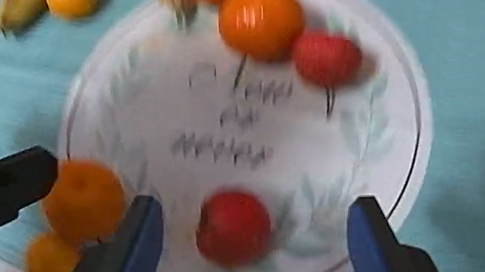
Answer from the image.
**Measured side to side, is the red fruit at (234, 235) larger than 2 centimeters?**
yes

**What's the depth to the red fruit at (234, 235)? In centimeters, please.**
17.8 centimeters

